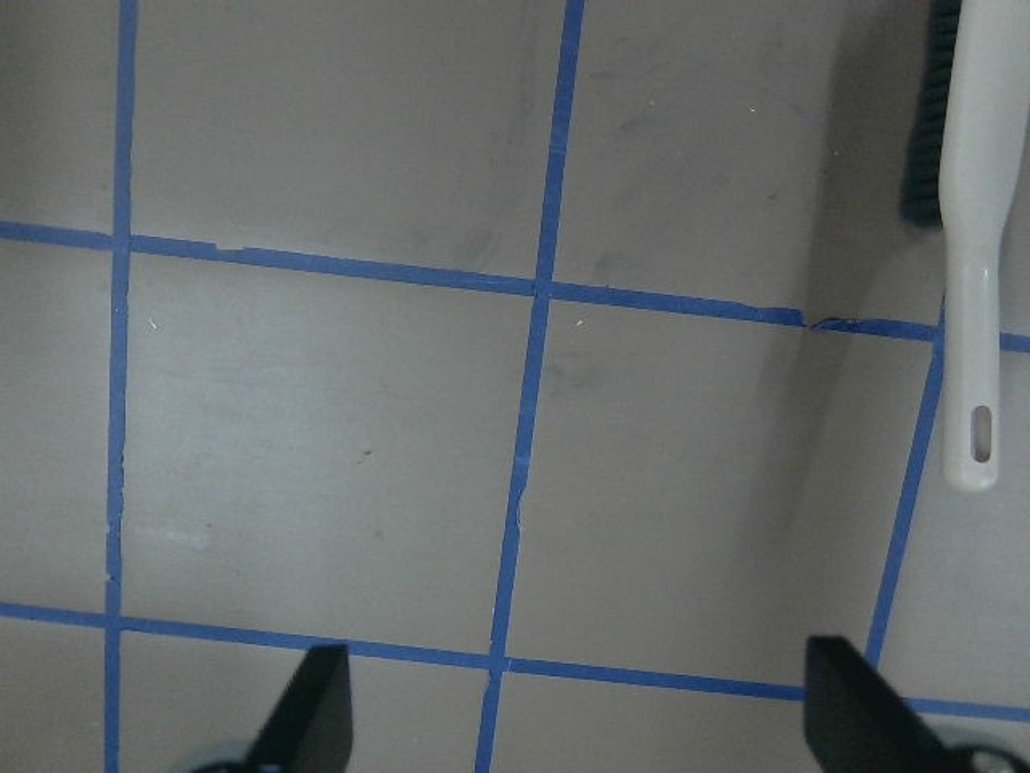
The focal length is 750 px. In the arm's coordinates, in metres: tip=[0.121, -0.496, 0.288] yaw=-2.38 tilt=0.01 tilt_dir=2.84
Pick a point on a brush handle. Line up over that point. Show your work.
Brush handle: at (988, 95)
Spot straight below the gripper: (539, 430)
Gap right in the picture ≈ 0.219 m
Gap up in the picture ≈ 0.169 m
Picture right, in the arm's axes = (cos(yaw), sin(yaw)) = (cos(-2.38), sin(-2.38)) = (-0.724, -0.690)
Picture up, in the arm's axes = (-sin(yaw), cos(yaw)) = (0.690, -0.724)
Move = gap right × picture right + gap up × picture up = 0.219 × (-0.724, -0.690) + 0.169 × (0.690, -0.724) = (-0.042, -0.273) m
Goal = tip + move = (0.121, -0.496) + (-0.042, -0.273) = (0.079, -0.769) m
Distance to move = √((-0.042)² + (-0.273)²) = 0.276 m
Lined up already (within 0.02 m)? 0.276 ≥ 0.02, so no
